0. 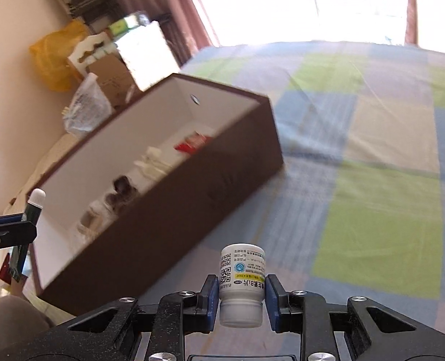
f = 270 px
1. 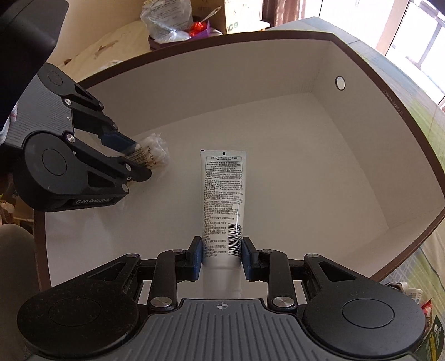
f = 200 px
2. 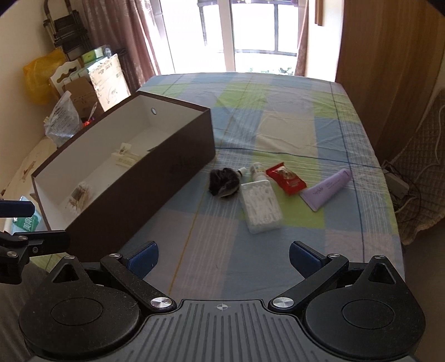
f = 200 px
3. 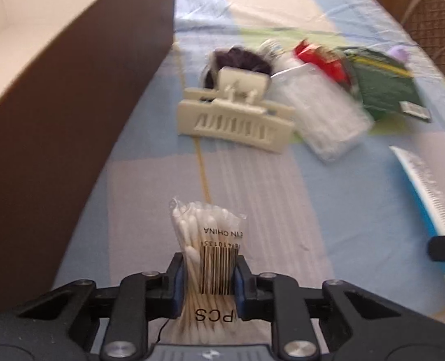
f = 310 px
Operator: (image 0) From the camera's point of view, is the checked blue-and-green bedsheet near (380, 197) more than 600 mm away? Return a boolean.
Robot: False
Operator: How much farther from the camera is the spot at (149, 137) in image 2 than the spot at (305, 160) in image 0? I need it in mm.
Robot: 137 mm
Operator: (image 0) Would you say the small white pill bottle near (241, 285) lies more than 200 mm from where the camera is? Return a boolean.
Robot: False
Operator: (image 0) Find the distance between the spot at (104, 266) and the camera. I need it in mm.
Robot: Approx. 262 mm
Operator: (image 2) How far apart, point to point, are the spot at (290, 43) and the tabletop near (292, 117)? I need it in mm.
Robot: Approx. 1599 mm
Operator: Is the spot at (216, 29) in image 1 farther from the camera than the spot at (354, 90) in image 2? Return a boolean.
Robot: True
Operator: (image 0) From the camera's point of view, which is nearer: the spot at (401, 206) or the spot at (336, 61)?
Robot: The spot at (401, 206)
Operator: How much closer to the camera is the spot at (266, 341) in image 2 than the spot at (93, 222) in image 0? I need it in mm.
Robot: 371 mm
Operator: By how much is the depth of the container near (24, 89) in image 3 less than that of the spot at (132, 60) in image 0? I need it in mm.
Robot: 1116 mm
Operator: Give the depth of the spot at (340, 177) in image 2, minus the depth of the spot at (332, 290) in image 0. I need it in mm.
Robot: 100 mm
